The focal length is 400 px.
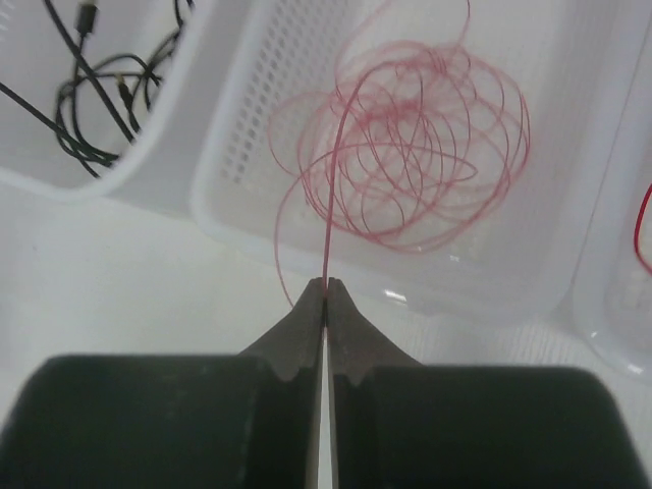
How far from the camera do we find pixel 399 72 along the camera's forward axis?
0.374 metres

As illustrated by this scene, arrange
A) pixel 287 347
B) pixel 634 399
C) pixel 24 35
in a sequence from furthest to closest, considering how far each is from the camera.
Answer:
pixel 24 35 → pixel 634 399 → pixel 287 347

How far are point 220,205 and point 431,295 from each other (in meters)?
0.176

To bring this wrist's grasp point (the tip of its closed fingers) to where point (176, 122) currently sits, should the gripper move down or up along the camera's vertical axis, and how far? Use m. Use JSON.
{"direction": "up", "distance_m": 0.108}

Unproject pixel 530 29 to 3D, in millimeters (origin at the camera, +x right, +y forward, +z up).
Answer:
(174, 337, 189)

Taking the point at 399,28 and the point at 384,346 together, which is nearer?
the point at 384,346

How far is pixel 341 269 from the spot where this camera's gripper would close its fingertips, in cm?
10.5

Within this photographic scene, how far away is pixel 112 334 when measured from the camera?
0.448 m

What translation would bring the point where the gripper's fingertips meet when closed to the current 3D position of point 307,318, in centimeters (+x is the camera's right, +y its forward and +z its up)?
(-0.4, -4.5, 0.0)

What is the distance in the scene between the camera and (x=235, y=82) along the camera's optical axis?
1.015 ft

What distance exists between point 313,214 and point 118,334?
0.265 metres

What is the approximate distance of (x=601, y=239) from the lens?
0.206 metres

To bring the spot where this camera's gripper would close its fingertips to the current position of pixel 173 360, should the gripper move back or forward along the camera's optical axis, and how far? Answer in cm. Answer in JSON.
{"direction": "back", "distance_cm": 11.4}

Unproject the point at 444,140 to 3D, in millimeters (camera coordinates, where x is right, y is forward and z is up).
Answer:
(103, 348, 96)

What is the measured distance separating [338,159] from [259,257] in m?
0.148

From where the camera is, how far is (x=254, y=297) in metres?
0.392

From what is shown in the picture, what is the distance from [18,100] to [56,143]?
5.2cm

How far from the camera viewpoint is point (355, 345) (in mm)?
87

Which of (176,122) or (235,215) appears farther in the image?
(235,215)

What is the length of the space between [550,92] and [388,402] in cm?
35.5

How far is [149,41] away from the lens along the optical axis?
0.503m

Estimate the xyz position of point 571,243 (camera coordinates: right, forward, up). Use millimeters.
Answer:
(130, 210, 3)

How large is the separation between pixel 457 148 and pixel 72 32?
0.440 meters

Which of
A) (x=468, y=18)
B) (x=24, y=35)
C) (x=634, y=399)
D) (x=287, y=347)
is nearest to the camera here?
(x=287, y=347)

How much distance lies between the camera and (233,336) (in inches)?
15.47

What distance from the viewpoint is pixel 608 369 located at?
0.917 ft
